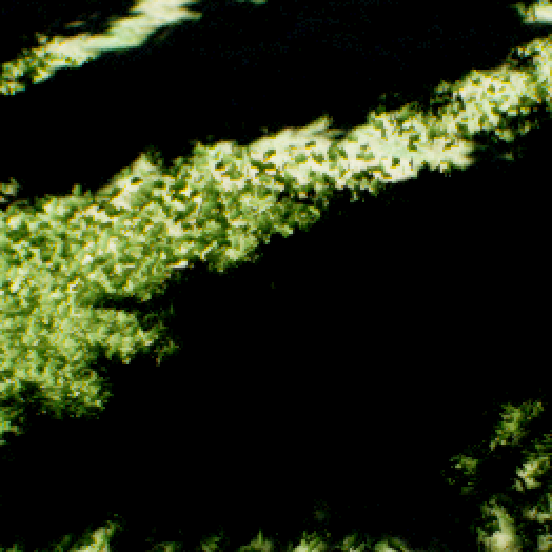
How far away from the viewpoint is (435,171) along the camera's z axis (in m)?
5.97

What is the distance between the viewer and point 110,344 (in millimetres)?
4783

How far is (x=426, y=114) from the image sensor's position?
680 cm

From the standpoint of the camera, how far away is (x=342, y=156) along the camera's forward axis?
622 centimetres

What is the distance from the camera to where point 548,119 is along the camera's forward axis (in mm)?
6292

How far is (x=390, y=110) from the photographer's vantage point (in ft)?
23.0

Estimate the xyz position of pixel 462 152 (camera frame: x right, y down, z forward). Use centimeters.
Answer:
(171, -107, 625)

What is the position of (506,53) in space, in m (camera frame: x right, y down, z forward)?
(2.43, -2.24, 7.34)

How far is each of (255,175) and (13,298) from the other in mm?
2214

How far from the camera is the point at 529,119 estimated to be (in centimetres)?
645

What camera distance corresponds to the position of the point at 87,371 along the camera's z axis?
4.66 meters

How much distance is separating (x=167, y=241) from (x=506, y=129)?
3.27m

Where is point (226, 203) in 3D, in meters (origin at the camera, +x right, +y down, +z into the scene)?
(-0.37, -0.54, 5.82)

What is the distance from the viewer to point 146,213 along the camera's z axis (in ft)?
19.5
